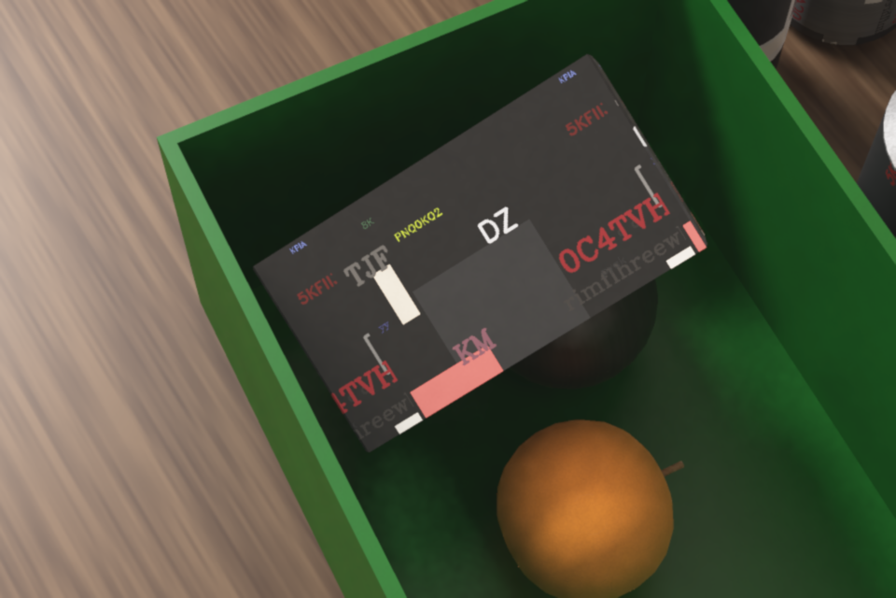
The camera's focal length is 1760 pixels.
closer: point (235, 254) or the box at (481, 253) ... the box at (481, 253)
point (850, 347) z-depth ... 0.624 m
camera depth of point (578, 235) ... 0.554 m
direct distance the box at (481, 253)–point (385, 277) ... 0.032 m
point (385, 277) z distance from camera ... 0.563 m
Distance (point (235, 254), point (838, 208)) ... 0.225 m
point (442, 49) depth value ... 0.615 m
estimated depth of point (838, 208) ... 0.588 m
